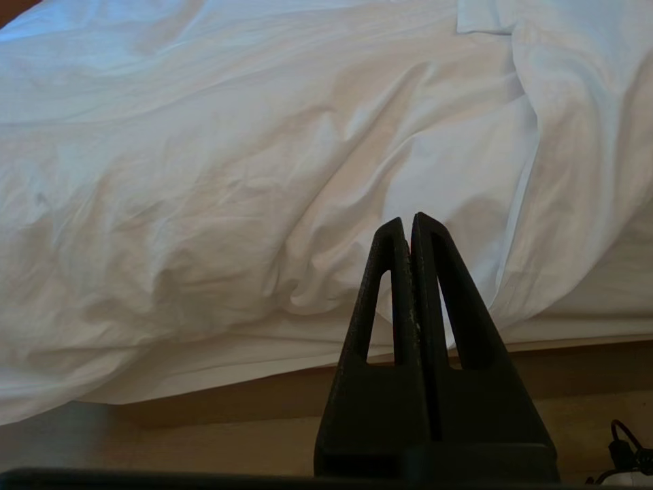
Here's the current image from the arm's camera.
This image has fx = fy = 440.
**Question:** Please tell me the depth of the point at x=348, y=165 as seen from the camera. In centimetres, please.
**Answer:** The point at x=348, y=165 sits about 37.0 centimetres away.

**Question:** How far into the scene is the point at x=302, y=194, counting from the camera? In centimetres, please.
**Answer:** Around 36.4 centimetres.

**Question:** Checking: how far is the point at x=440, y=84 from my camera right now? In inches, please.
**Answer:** Maybe 14.8 inches.

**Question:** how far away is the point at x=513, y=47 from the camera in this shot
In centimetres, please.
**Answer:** The point at x=513, y=47 sits about 37.9 centimetres away.

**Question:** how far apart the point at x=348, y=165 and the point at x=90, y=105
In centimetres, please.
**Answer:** Best guess: 29.9 centimetres.

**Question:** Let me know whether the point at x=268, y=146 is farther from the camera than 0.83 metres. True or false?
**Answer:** false

